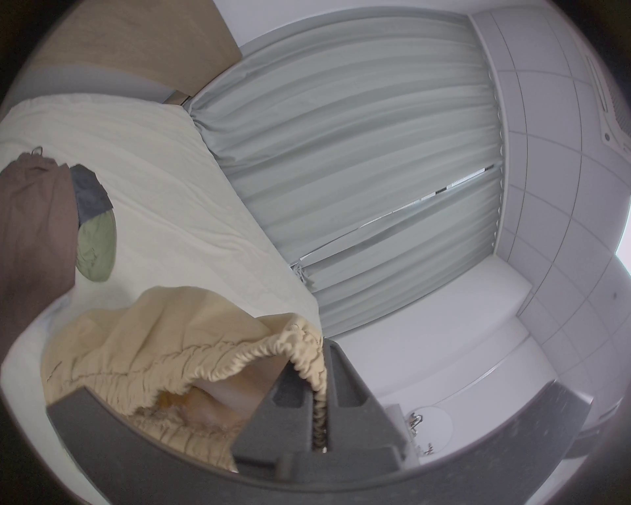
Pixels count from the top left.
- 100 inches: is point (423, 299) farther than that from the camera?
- no
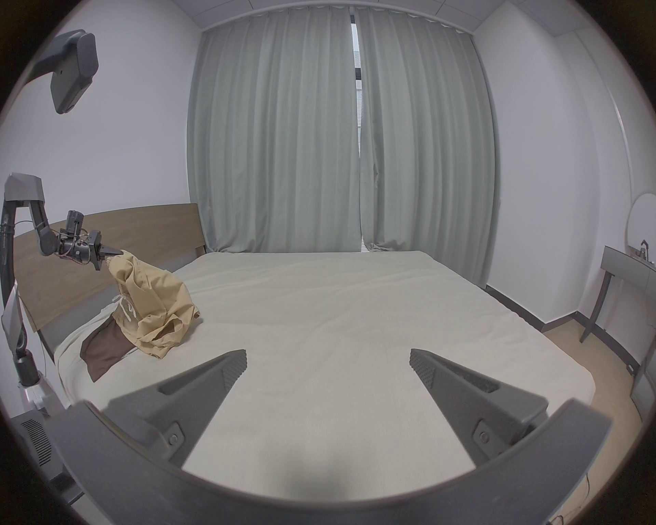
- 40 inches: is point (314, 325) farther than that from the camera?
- no
